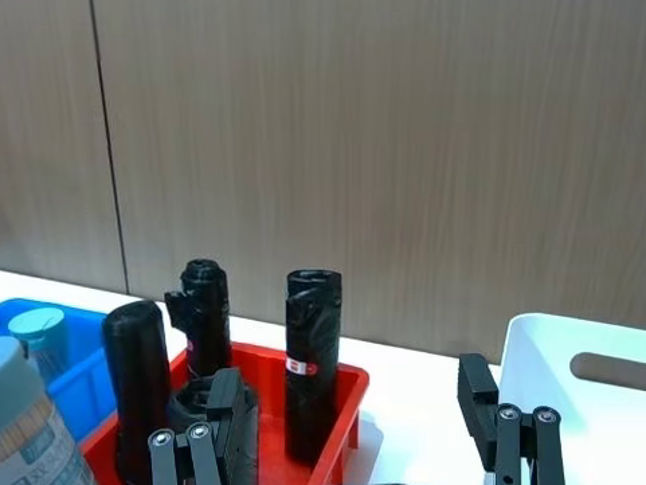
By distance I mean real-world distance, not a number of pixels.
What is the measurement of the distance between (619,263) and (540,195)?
4.14 inches

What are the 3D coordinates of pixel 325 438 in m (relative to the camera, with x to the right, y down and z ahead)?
(0.003, 0.164, 0.453)

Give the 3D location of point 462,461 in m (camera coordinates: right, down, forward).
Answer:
(0.124, 0.193, 0.474)

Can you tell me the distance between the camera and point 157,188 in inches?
27.02

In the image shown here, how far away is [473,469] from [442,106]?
0.34 m

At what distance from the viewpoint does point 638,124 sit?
47.4 centimetres

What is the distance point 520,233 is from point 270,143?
0.964 feet

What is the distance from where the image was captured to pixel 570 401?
0.49 metres

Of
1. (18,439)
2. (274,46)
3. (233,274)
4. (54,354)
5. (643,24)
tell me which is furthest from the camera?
(233,274)

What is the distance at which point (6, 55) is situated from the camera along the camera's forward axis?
0.69 meters

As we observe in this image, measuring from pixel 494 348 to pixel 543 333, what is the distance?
0.14 meters

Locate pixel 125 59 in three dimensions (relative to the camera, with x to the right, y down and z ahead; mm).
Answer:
(-240, -223, 637)

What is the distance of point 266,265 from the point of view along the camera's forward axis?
0.67 meters

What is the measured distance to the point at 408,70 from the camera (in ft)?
1.73

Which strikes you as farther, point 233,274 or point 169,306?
point 233,274

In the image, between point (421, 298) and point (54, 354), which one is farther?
point (421, 298)

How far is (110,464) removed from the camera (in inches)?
16.16

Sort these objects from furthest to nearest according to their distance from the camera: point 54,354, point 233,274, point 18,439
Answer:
point 233,274
point 54,354
point 18,439

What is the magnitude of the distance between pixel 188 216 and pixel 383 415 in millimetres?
346

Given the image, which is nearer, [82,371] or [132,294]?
[82,371]

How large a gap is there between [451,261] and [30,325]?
43.3cm

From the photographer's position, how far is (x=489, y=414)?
142mm

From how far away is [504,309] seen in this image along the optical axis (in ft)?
1.91
